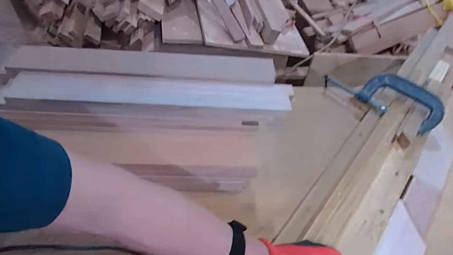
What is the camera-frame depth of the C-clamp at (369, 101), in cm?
66.4
